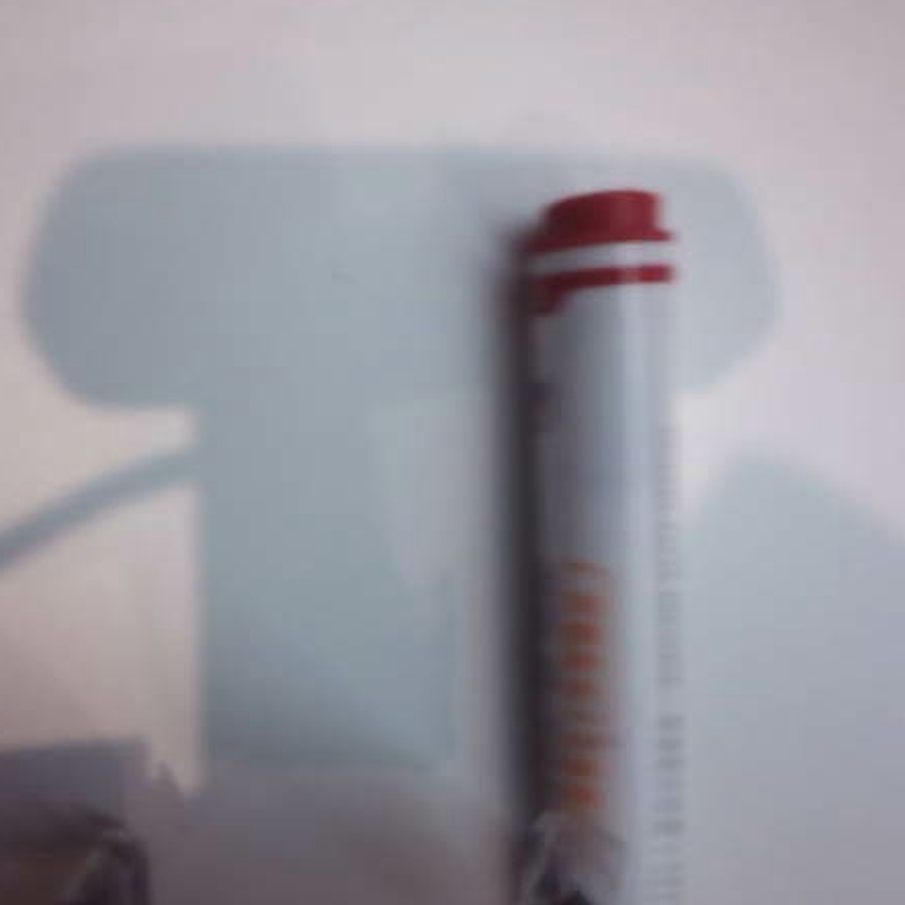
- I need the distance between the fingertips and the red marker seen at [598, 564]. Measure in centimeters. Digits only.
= 4.1
